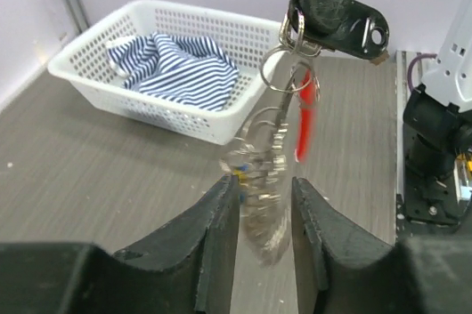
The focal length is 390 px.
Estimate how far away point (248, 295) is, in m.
0.451
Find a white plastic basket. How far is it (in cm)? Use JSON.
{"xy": [245, 35], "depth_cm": 71.1}
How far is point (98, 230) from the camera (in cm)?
51.9
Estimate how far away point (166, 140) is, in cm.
63.4
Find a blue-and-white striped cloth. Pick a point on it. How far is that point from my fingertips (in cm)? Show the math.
Where the fingertips would meet: at (263, 185), depth ≈ 14.9 cm
Blue-and-white striped cloth: at (179, 69), depth ≈ 66.3 cm
Ahead = object depth - fingertip depth = 66.3 - 14.9 = 51.4 cm
Right of the fingertips ≈ -15.3 cm
Down from the fingertips ≈ -13.8 cm
Straight-line distance = sqrt(ahead^2 + right^2 + down^2) = sqrt(51.4^2 + (-15.3)^2 + (-13.8)^2) = 55.4 cm
